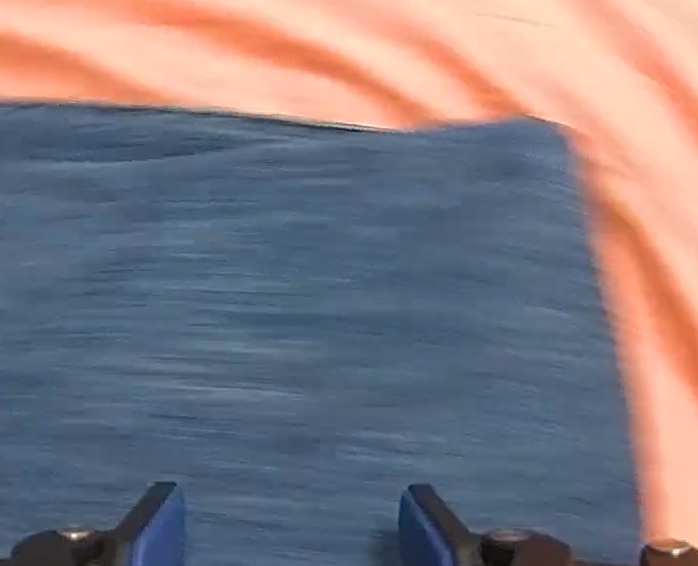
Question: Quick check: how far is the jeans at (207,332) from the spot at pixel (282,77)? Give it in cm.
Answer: 14.3 cm

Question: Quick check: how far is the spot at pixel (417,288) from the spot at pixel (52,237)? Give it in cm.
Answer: 13.5 cm

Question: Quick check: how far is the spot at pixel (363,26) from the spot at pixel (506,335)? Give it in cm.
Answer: 19.0 cm

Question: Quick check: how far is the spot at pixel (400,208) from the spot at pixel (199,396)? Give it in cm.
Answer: 9.9 cm

